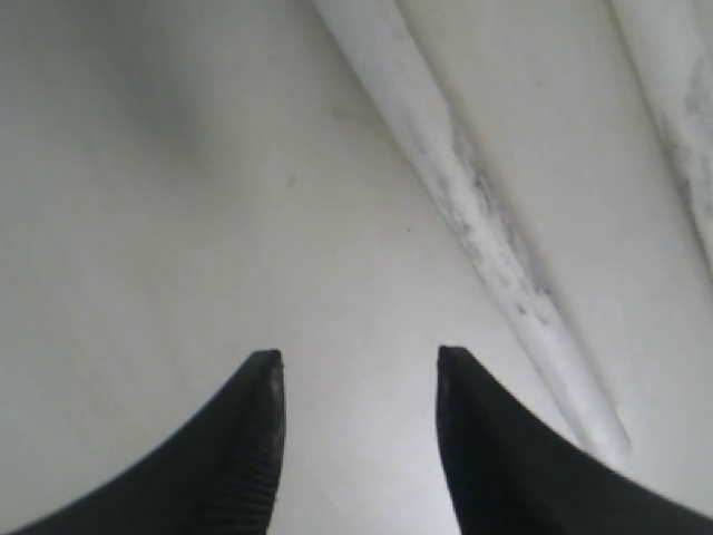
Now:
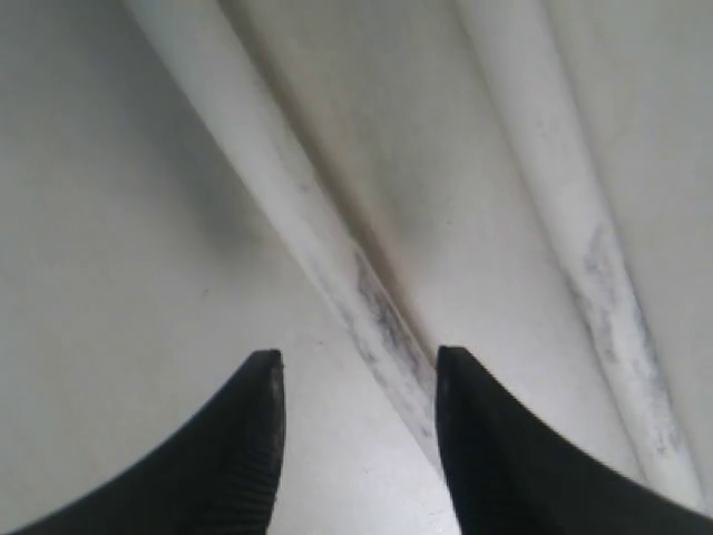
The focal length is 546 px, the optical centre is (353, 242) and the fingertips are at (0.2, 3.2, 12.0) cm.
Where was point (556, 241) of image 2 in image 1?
[653, 84]
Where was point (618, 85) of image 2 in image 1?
out of view
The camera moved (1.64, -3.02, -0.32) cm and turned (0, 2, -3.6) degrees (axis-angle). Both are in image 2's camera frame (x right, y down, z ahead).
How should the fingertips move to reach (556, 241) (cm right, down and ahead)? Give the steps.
In image 1: (653, 84)
Lens distortion: small
Corrected for the turn = (653, 84) rotated by (0, -2, 3.6) degrees = (638, 105)
Disparity in y = 105 - 241 = -136 px
Pixels from centre = 105 - 242 = -137 px
Depth = (focal length * move down - pixels from centre * move ahead) / disparity = (546 * (-3.02) - (-137) * (-0.32)) / (-136) = (-1648.92 - 43.84) / (-136) = -1692.76 / (-136) = 12.4 cm
Right of the camera = (x - centre x) * depth / focal length = (556 - 353) * 12.4 / 546 = 4.6 cm
Down from the camera = (y - centre y) * depth / focal length = (241 - 242) * 12.4 / 546 = 0.0 cm
From the fingertips = (right, down, depth) - fingertips = (4.6, 0.0, 12.4) - (0.2, 3.2, 12.0) = (4.4, -3.2, 0.4) cm
Between the fingers? no
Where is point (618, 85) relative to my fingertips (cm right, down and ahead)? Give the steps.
In image 1: out of view, so can't triangulate
Depth by eye ~ 11.0 cm
Right of the camera = (x - centre x) * depth / focal length = (618 - 353) * 11.0 / 546 = 5.3 cm
Down from the camera = (y - centre y) * depth / focal length = (85 - 242) * 11.0 / 546 = -3.2 cm
From the fingertips = (right, down, depth) - fingertips = (5.3, -3.2, 11.0) - (0.2, 3.2, 12.0) = (5.1, -6.4, -1.0) cm
Between the fingers? no
